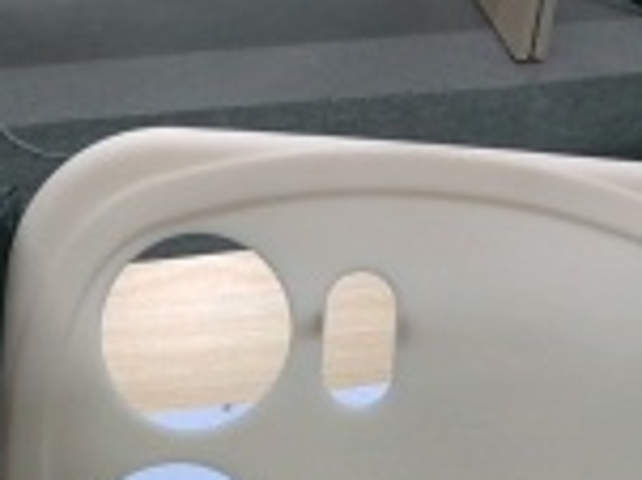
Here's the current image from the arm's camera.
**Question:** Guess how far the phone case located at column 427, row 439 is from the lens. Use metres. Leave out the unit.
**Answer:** 0.090

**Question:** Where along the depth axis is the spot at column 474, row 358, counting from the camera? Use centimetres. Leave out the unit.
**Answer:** 9.0

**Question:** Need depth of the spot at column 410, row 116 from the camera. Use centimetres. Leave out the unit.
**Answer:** 159.8

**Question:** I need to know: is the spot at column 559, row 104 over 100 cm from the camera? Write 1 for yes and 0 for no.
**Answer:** 1

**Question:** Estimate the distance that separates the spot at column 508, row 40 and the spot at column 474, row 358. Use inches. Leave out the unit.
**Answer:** 69.2

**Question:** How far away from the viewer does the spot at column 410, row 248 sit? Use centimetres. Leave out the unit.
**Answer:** 8.9

